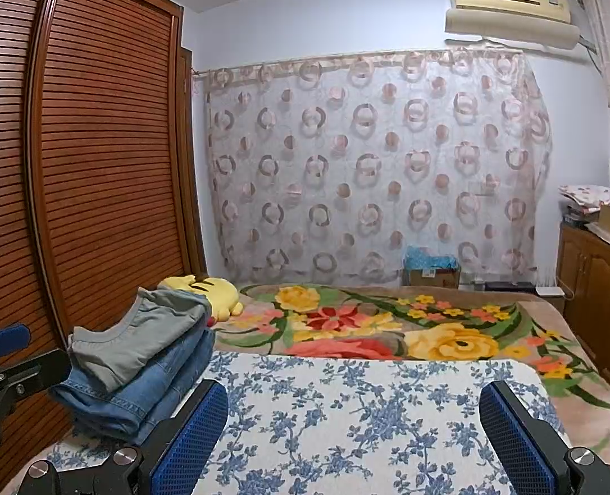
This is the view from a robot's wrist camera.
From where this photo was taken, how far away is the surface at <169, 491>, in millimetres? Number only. 69
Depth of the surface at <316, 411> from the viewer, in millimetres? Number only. 403
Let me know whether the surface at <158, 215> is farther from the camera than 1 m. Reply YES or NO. YES
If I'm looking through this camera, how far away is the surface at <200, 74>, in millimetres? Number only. 2364
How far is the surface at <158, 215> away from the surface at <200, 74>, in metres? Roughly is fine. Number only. 1.56
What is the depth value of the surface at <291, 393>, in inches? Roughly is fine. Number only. 17
